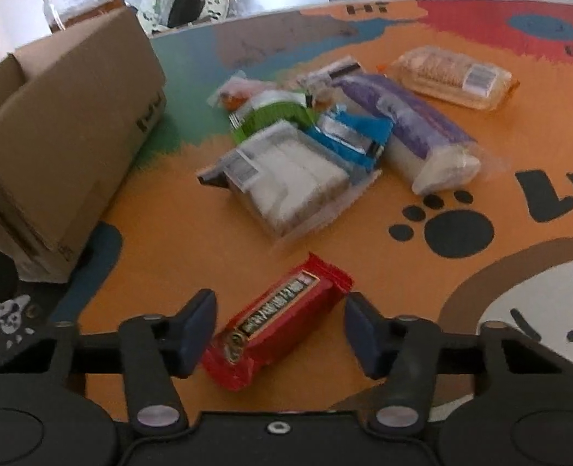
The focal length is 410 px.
depth of the red snack bar at x=276, y=322: 142 mm
distance from camera to point x=180, y=330: 98 mm
camera-to-point x=392, y=281 distance: 184 mm
greater camera distance (point x=416, y=108, point x=250, y=31): Point x=250, y=31
point x=49, y=48 z-depth: 301 mm
measured depth of point x=308, y=191: 204 mm
